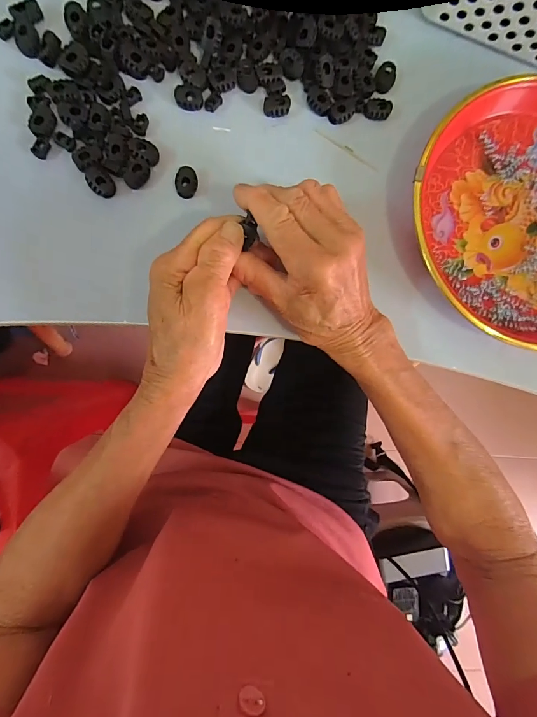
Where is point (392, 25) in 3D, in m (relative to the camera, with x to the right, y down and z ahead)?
(0.104, -0.278, 0.307)

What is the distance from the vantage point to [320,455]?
18.28 inches

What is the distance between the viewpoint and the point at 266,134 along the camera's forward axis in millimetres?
302

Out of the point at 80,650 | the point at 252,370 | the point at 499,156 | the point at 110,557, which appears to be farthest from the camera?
the point at 252,370

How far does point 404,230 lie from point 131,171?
0.223m

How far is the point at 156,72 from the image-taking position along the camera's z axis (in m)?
0.285

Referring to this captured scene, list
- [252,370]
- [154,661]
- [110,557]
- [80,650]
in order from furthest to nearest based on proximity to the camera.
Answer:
[252,370] → [110,557] → [80,650] → [154,661]

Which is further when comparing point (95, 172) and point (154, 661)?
point (95, 172)

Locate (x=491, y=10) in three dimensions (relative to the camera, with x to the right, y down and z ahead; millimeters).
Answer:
(175, -273, 289)

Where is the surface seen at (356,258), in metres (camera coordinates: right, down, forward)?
(0.055, -0.062, 0.228)

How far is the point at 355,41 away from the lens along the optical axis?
0.993 feet

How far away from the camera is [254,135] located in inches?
11.84

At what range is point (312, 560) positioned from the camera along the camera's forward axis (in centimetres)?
30.2

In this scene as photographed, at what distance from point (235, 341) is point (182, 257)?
0.253 metres

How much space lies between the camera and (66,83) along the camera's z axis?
272 millimetres

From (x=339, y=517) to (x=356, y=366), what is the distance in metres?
0.202

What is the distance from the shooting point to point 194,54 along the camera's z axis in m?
0.293

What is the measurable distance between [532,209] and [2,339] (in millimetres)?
1030

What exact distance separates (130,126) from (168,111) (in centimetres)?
3.3

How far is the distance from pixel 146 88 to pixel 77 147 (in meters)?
0.071

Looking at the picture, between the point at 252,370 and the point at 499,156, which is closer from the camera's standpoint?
the point at 499,156

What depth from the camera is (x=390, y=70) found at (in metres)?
0.308

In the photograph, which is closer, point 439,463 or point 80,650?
point 80,650
